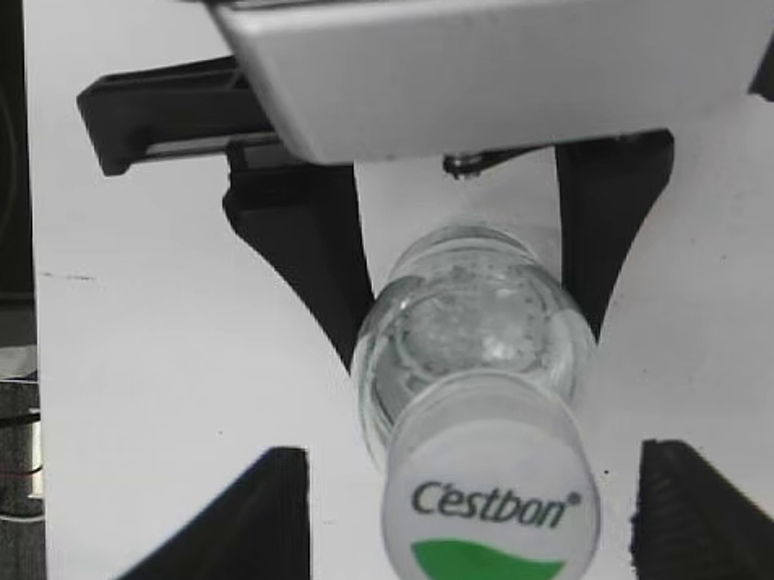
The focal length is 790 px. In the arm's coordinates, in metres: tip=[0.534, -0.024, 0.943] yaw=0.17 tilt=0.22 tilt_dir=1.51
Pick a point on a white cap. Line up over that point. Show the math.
White cap: pixel (487, 522)
Spot straight below the gripper: (478, 504)
Gap right in the picture ≈ 0.000 m
Gap up in the picture ≈ 0.001 m
Picture right, in the arm's axes = (cos(yaw), sin(yaw)) = (cos(0.17), sin(0.17)) = (0.986, 0.169)
Picture up, in the arm's axes = (-sin(yaw), cos(yaw)) = (-0.169, 0.986)
Move = gap right * picture right + gap up * picture up = 0.000 * (0.986, 0.169) + 0.001 * (-0.169, 0.986) = (0.000, 0.001) m
New position = tip + move = (0.534, -0.024) + (0.000, 0.001) = (0.534, -0.023) m
Length of the move = sqrt(0.000^2 + 0.001^2) = 0.001 m
Lined up before moving (within 0.02 m)? 0.001 < 0.02, so yes
